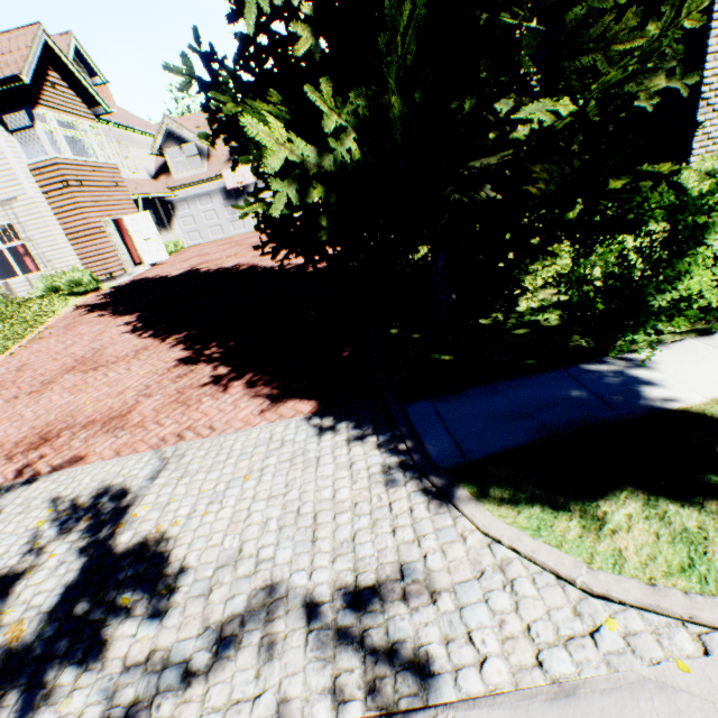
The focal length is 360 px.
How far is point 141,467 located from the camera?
4.85 meters

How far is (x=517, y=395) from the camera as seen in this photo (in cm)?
429

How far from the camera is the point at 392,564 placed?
2822mm

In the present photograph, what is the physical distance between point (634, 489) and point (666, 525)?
0.34 metres

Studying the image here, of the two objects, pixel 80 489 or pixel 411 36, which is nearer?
pixel 411 36

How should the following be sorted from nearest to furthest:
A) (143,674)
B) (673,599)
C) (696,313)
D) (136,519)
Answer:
(673,599)
(143,674)
(136,519)
(696,313)

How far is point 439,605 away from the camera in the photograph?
98.3 inches

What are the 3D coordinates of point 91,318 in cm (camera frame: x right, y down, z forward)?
(-853, -131, 1145)

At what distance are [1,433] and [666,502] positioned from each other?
9675 millimetres

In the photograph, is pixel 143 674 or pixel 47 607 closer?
pixel 143 674

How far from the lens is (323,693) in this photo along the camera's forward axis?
220 centimetres

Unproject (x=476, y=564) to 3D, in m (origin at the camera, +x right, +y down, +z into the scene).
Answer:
(0.88, 1.54, 2.68)

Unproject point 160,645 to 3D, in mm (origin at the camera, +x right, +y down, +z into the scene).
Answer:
(-1476, 2136, 2676)

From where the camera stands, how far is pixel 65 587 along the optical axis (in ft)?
10.8

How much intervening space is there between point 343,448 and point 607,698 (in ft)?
9.40

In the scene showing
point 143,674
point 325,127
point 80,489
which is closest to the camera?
point 143,674

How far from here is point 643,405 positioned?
145 inches

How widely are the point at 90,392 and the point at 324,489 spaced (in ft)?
20.2

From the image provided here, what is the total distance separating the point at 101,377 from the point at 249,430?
4.74 m

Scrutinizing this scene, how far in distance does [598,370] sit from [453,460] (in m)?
2.29

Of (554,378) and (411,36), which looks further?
(554,378)

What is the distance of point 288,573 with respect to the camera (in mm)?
2953

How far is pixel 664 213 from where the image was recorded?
365 centimetres
